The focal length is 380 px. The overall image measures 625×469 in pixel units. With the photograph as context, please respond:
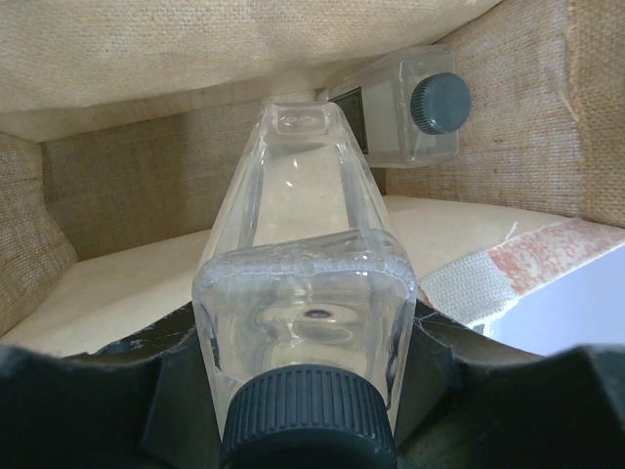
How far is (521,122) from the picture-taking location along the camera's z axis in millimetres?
223

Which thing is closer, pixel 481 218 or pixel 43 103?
pixel 43 103

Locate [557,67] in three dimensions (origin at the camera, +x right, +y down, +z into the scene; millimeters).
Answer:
(126, -87, 195)

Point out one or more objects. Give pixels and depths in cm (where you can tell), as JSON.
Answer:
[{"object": "tall clear bottle", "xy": [303, 264]}, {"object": "dark cap", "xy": [442, 104], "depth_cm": 22.8}]

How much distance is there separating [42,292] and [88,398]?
10.89 inches

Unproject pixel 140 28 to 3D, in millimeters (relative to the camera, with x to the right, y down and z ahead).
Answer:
(-74, -89, 162)

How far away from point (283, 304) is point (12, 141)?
319 mm

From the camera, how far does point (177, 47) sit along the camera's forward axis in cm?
17.8

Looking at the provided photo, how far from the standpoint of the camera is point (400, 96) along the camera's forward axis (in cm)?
23.8

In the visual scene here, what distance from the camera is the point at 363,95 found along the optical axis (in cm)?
28.1

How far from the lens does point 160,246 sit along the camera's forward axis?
34.1 cm

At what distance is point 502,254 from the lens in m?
0.189

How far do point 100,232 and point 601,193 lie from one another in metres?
0.377

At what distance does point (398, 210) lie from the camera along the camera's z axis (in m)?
0.299

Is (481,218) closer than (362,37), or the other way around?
(362,37)

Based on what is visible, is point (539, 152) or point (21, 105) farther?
point (539, 152)

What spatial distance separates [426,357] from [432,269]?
121mm

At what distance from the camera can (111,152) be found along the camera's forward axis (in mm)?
340
